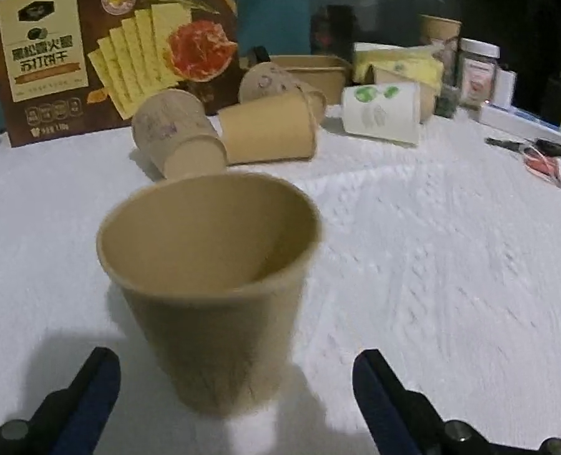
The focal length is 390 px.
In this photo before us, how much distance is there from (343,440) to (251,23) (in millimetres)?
559

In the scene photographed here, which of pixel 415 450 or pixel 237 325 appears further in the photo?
pixel 237 325

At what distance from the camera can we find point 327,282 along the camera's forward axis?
220mm

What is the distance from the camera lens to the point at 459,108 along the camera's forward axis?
0.56 metres

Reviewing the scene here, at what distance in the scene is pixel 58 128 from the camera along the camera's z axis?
1.427ft

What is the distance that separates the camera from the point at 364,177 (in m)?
0.33

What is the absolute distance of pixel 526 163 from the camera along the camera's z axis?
384 mm

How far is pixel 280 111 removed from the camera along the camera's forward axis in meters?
0.32

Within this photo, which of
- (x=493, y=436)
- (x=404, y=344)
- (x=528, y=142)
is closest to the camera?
(x=493, y=436)

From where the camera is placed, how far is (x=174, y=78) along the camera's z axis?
0.45 meters

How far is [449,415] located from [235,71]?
447mm

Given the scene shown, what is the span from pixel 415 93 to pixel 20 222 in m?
0.39

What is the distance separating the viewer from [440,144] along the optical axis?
41.4 cm

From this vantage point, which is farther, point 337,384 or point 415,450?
point 337,384

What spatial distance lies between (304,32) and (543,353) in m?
0.55

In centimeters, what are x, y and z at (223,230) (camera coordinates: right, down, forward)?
(-2.4, 0.1, 15.7)

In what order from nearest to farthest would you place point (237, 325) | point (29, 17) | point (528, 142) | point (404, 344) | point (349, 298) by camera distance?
point (237, 325) < point (404, 344) < point (349, 298) < point (29, 17) < point (528, 142)

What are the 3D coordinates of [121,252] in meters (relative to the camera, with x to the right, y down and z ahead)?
(-0.054, 0.008, 0.124)

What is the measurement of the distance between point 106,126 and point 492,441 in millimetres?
510

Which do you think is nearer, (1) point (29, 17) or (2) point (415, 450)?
(2) point (415, 450)

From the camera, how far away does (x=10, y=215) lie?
0.908ft

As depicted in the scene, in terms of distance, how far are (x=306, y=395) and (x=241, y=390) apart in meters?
0.04

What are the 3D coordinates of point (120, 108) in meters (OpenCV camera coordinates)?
(-0.202, -0.157, 0.447)
